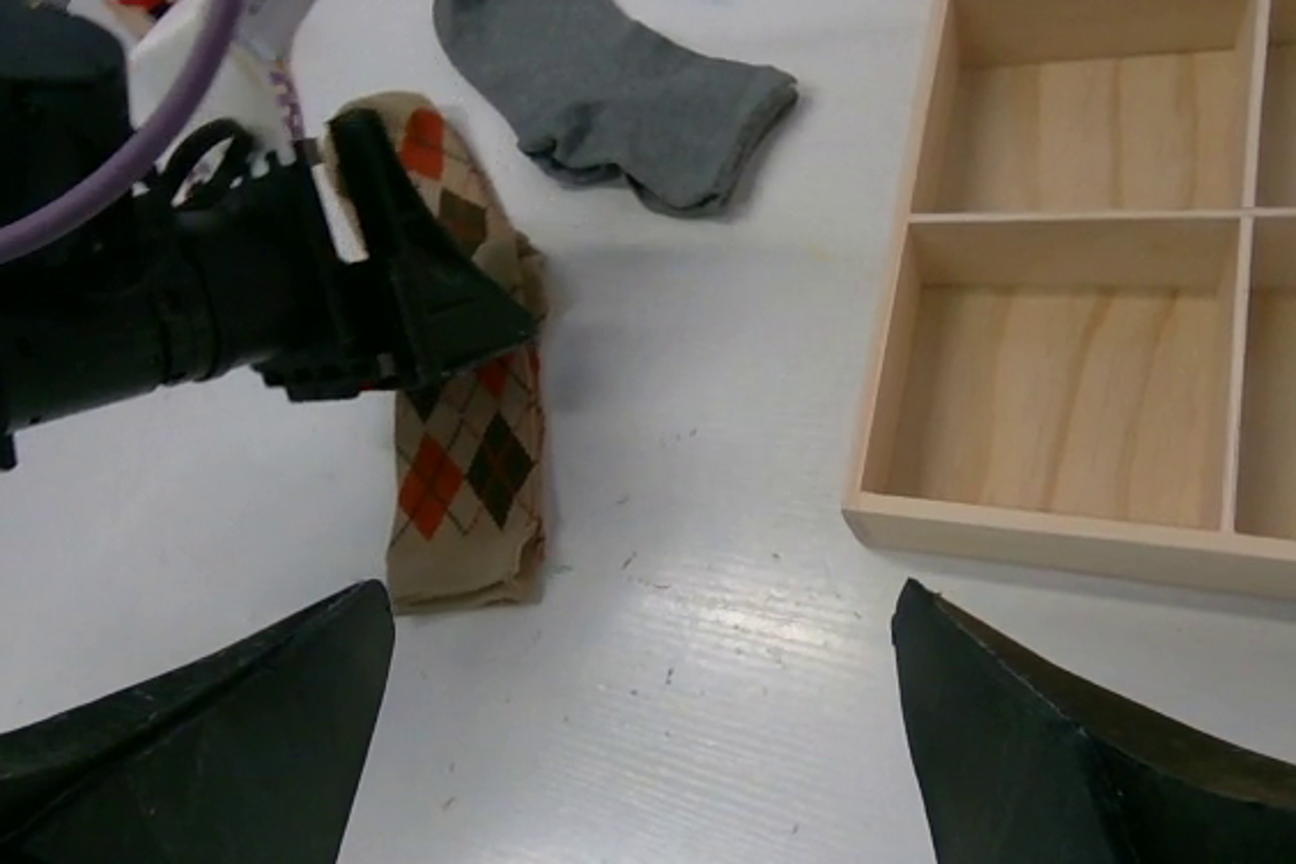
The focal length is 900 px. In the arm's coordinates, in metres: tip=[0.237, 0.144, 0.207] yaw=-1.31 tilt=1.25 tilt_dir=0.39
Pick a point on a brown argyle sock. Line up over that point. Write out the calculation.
Brown argyle sock: pixel (465, 548)
Where the gripper would land: (870, 728)
Error right in the image ≈ -0.168 m
Error up in the image ≈ 0.082 m
Image right, in the arm's axes = (cos(yaw), sin(yaw)) = (cos(-1.31), sin(-1.31)) = (0.258, -0.966)
Image up, in the arm's axes = (-sin(yaw), cos(yaw)) = (0.966, 0.258)
Move = error right × image right + error up × image up = -0.168 × (0.258, -0.966) + 0.082 × (0.966, 0.258) = (0.036, 0.183) m
Target = tip + move = (0.237, 0.144) + (0.036, 0.183) = (0.273, 0.327) m
Distance to move = √(0.036² + 0.183²) = 0.187 m
Lined up already (within 0.02 m)? 0.187 ≥ 0.02, so no
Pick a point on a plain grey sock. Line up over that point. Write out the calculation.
Plain grey sock: pixel (598, 97)
Where the gripper would land: (870, 728)
Error right in the image ≈ -0.111 m
Error up in the image ≈ 0.314 m
Image right, in the arm's axes = (cos(yaw), sin(yaw)) = (cos(-1.31), sin(-1.31)) = (0.258, -0.966)
Image up, in the arm's axes = (-sin(yaw), cos(yaw)) = (0.966, 0.258)
Move = error right × image right + error up × image up = -0.111 × (0.258, -0.966) + 0.314 × (0.966, 0.258) = (0.275, 0.188) m
Target = tip + move = (0.237, 0.144) + (0.275, 0.188) = (0.512, 0.332) m
Distance to move = √(0.275² + 0.188²) = 0.333 m
Lined up already (within 0.02 m)? 0.333 ≥ 0.02, so no
